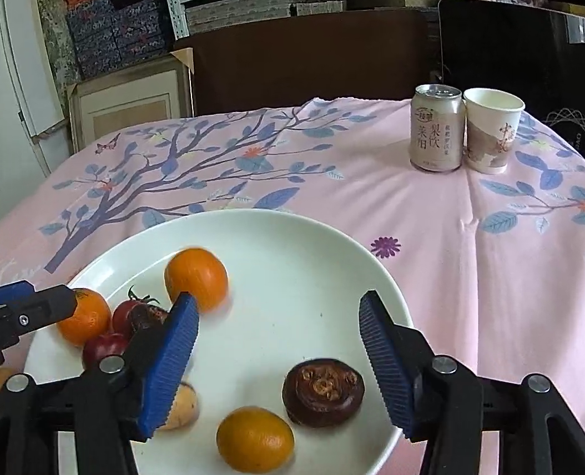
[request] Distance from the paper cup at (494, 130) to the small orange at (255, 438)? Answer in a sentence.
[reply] The actual distance between the small orange at (255, 438) and the paper cup at (494, 130) is close to 13.9 inches.
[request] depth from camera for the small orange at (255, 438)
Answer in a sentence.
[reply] The distance from the camera to the small orange at (255, 438) is 5.4 inches.
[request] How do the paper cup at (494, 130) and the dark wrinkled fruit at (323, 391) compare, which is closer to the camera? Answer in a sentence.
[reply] Comparing the paper cup at (494, 130) with the dark wrinkled fruit at (323, 391), the nearer to the camera is the dark wrinkled fruit.
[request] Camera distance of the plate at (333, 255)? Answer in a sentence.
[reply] From the viewpoint of this photo, the plate at (333, 255) is 9.7 inches away.
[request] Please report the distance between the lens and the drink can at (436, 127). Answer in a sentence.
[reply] The drink can at (436, 127) lies at roughly 13.1 inches from the camera.
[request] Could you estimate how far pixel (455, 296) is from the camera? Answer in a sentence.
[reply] The distance between the camera and pixel (455, 296) comes out to 8.9 inches.
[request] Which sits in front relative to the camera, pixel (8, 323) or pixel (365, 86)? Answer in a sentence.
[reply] Of pixel (8, 323) and pixel (365, 86), nearest the camera position is pixel (8, 323).
